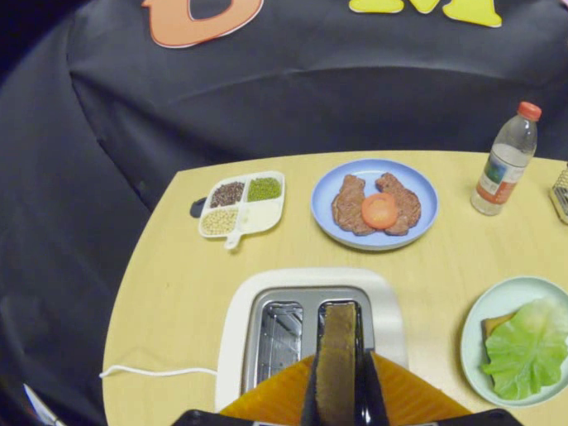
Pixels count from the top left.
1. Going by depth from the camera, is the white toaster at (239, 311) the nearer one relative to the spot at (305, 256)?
Yes
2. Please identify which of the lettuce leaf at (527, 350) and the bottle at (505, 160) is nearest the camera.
The lettuce leaf is nearer the lens.
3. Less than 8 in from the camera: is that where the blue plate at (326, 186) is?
No
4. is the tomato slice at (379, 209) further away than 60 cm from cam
No
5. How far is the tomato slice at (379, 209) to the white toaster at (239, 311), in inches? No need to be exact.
Roughly 12 in in a straight line.
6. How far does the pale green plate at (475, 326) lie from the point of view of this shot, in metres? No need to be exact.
It's 0.23 m away.
